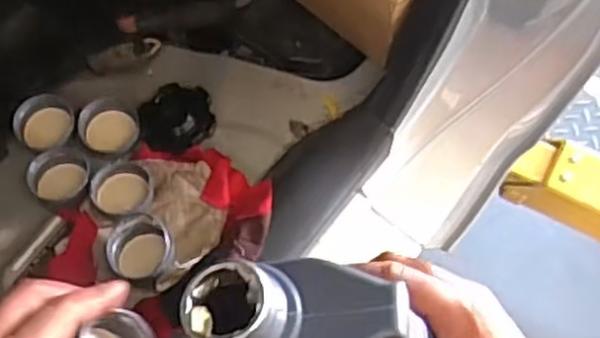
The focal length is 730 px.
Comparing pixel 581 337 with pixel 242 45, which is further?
pixel 581 337

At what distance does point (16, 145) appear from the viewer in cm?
60.4

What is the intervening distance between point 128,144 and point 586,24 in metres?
0.360

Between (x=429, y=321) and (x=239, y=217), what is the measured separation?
9.01 inches

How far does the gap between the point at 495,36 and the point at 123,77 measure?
1.024 ft

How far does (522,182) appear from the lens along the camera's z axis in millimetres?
1329

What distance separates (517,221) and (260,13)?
895 mm

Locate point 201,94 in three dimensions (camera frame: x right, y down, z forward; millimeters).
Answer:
(-84, -62, 617)

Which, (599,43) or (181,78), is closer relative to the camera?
(599,43)

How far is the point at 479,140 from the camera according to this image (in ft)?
2.035

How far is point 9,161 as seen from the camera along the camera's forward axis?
599 millimetres

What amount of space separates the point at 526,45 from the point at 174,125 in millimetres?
279

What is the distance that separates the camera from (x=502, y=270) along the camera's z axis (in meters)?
1.423

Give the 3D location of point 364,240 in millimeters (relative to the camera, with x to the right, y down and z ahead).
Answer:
(51, 59, 607)

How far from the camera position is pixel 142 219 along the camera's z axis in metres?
0.554

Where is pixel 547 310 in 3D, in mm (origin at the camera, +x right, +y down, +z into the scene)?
(463, 271, 1431)

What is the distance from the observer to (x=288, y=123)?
62.6 cm

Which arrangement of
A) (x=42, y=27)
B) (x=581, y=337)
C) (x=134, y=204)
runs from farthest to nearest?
(x=581, y=337), (x=42, y=27), (x=134, y=204)

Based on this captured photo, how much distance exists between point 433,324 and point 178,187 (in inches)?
11.11

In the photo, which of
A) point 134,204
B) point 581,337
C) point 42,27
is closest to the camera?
point 134,204

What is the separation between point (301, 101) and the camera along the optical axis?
2.092 ft

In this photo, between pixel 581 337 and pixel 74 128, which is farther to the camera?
pixel 581 337

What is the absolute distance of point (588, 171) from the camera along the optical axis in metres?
1.299
